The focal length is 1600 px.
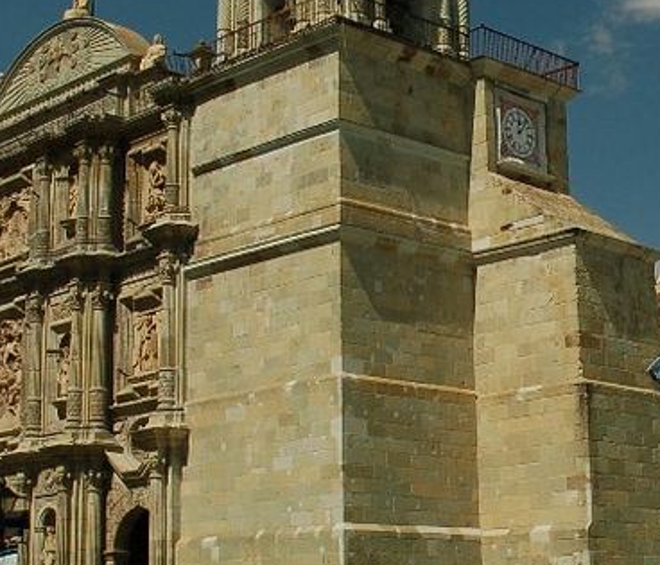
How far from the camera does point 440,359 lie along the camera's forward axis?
2975 centimetres

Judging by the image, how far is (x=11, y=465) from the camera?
35.3 m

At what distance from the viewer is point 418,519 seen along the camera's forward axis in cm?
2855

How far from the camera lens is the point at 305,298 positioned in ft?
94.9

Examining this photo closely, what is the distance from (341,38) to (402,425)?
7.21m

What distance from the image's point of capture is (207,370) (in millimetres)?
30748

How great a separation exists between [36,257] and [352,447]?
37.8 ft

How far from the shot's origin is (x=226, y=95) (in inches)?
1253

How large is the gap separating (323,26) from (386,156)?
106 inches

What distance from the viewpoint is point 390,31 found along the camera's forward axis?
30957 millimetres

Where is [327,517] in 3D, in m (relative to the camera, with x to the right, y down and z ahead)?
(-0.04, 4.03, 27.58)

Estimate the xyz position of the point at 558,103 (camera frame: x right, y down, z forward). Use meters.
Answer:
(4.75, -3.72, 33.10)

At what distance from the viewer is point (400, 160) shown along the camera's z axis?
3023cm

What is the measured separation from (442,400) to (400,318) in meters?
1.70

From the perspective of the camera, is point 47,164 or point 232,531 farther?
point 47,164

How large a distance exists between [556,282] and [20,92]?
627 inches

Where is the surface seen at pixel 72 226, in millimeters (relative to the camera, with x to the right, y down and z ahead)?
(-5712, -1238, 35644)

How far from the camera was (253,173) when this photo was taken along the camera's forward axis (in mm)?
30785

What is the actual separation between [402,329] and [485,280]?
226 centimetres

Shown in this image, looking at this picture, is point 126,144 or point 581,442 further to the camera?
point 126,144

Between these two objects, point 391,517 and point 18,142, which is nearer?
point 391,517
